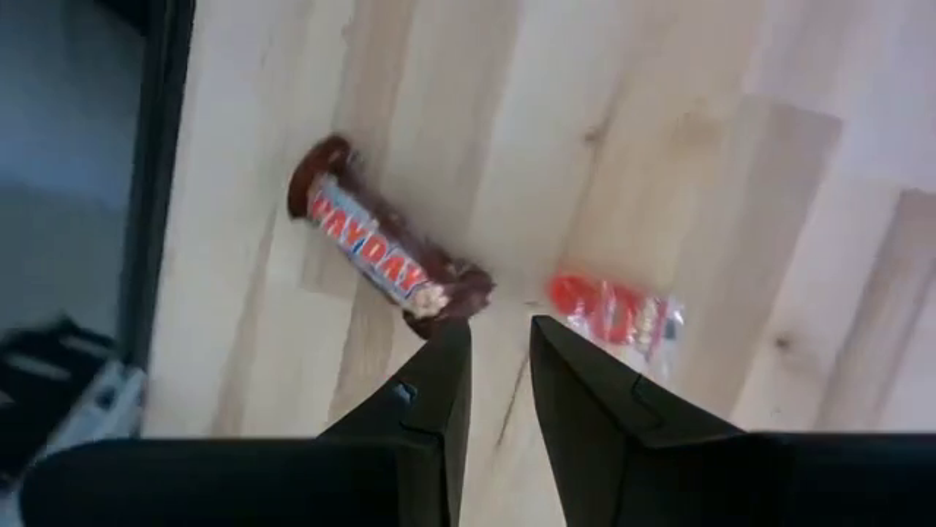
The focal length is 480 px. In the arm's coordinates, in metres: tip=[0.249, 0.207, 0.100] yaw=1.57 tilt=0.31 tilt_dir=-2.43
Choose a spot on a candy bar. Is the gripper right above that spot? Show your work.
Candy bar: pixel (430, 283)
Where the gripper would land: (538, 275)
Offset right in the image ≈ -0.042 m
Offset up in the image ≈ -0.001 m
Image right, in the arm's axes = (cos(yaw), sin(yaw)) = (cos(1.57), sin(1.57)) = (0.001, 1.000)
Image up, in the arm's axes = (-sin(yaw), cos(yaw)) = (-1.000, 0.001)
Move = offset right × image right + offset up × image up = -0.042 × (0.001, 1.000) + (-0.001) × (-1.000, 0.001) = (0.001, -0.042) m
New position = tip + move = (0.249, 0.207) + (0.001, -0.042) = (0.250, 0.165) m
Length of the move = √(0.001² + (-0.042)²) = 0.042 m
Lined up (within 0.02 m)? 0.042 ≥ 0.02, so no
